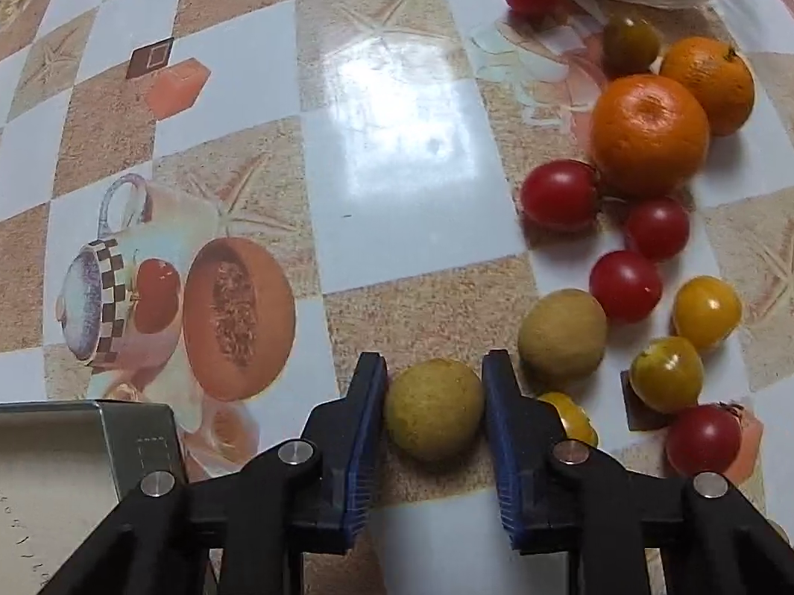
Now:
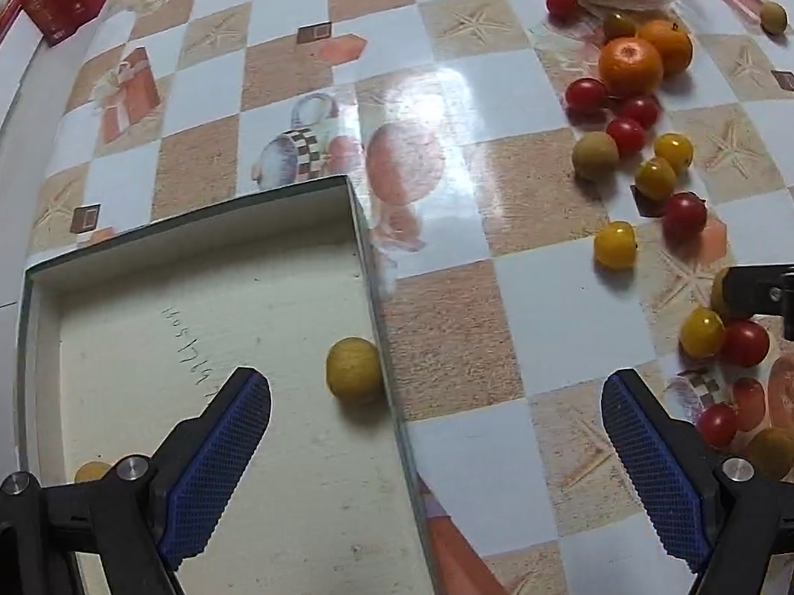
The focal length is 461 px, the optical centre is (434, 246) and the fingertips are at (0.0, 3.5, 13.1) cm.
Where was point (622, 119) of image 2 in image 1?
[623, 254]
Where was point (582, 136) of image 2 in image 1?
[546, 293]
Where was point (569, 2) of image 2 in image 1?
out of view
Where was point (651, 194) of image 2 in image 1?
[658, 404]
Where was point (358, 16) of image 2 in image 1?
[209, 25]
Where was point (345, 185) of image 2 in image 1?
[99, 410]
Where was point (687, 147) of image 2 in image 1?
[730, 306]
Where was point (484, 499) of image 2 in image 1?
out of view
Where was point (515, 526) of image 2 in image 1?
out of view
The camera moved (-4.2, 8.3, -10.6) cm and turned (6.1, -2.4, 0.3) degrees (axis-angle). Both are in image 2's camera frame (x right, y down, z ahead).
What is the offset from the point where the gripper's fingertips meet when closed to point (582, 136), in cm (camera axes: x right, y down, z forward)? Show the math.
Match in image 1: (546, 293)
Lens distortion: small
Corrected for the turn = (546, 293) rotated by (-6.1, 2.4, -0.3) degrees = (569, 343)
Parallax in y = 343 - 136 = 207 px
Pixels from centre = 343 - 246 = 97 px
Depth = (focal length × move down - pixels from centre × move ahead) / parallax = (461 × 8.3 - 97 × (-10.6)) / 207 = (3826.3 - (-1028.2)) / 207 = 4854.5 / 207 = 23.5 cm
Right of the camera ≈ 8.0 cm
Down from the camera ≈ -5.9 cm
Offset = (right, down, depth) - fingertips = (8.0, -5.9, 23.5) - (0.0, 3.5, 13.1) = (8.0, -9.4, 10.4) cm
Between the fingers? no
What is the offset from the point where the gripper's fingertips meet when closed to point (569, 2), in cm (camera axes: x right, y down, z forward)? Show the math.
Match in image 1: out of view, so can't triangulate
Estimated depth ≈ 26.6 cm
Right of the camera ≈ 9.0 cm
Down from the camera ≈ -16.2 cm
Offset = (right, down, depth) - fingertips = (9.0, -16.2, 26.6) - (0.0, 3.5, 13.1) = (9.0, -19.7, 13.5) cm
Between the fingers? no
